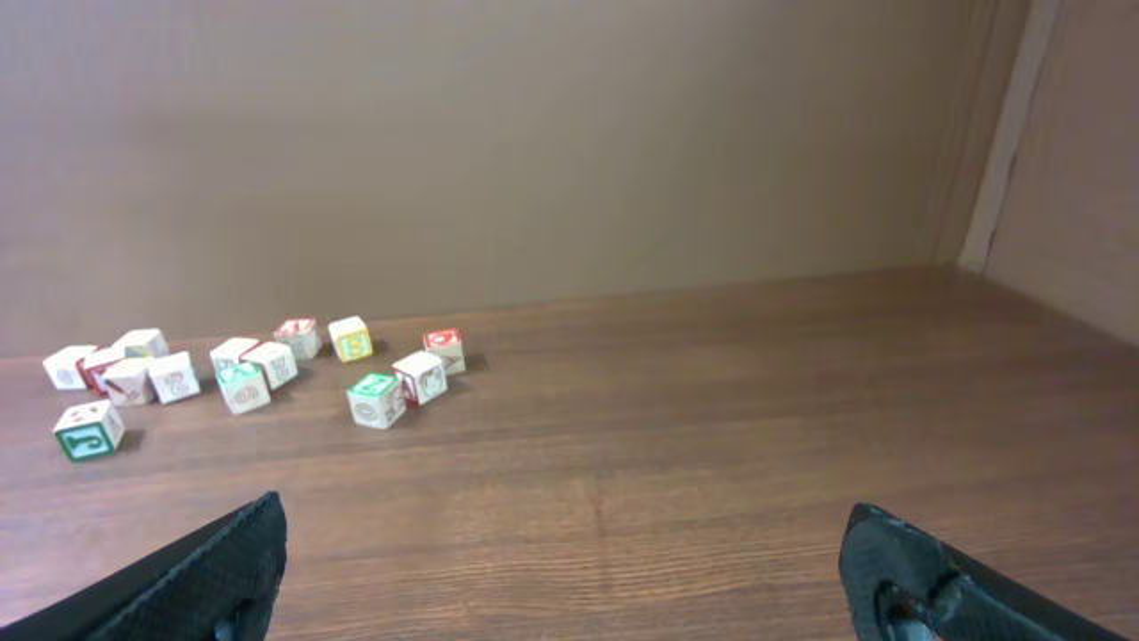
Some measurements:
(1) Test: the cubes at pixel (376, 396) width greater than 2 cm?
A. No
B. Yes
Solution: B.
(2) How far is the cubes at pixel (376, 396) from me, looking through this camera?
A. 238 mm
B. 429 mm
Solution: B.
